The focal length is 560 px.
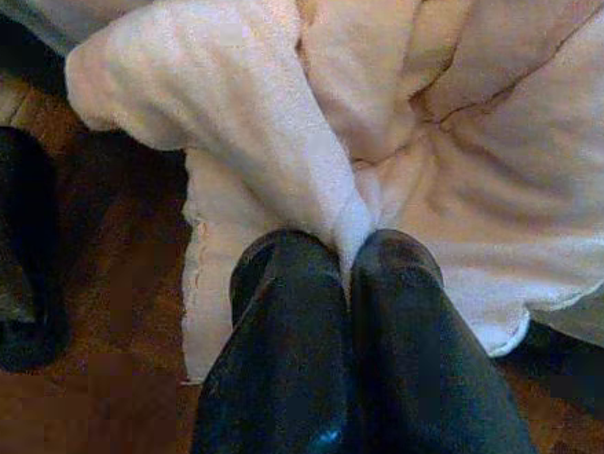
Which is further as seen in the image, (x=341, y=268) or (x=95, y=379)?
(x=95, y=379)

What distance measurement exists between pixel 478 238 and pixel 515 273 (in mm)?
11

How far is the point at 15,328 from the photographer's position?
505 mm

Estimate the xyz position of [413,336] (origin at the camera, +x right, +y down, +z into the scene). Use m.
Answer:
(0.013, 0.013, 0.064)

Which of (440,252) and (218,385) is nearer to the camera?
(218,385)

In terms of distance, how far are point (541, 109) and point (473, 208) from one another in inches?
1.06

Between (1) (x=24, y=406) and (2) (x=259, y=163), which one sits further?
(1) (x=24, y=406)

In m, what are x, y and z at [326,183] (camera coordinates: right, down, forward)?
(0.004, -0.007, 0.087)

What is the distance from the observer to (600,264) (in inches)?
4.47

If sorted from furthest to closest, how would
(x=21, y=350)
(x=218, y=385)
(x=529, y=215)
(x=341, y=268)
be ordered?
(x=21, y=350), (x=529, y=215), (x=341, y=268), (x=218, y=385)

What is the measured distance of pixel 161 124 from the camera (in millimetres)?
97

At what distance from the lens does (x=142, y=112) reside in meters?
0.095

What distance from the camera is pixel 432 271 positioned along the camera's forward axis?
80mm

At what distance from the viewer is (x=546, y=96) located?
0.090m

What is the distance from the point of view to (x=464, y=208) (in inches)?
4.47

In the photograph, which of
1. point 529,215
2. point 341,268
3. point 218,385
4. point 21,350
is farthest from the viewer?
point 21,350

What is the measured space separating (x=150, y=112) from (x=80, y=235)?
1.616 ft

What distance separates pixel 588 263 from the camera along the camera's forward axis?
112mm

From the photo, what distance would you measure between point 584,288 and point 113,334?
521 mm

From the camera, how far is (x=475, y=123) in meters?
0.107

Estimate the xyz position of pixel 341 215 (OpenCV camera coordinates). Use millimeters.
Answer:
(6, -2, 86)
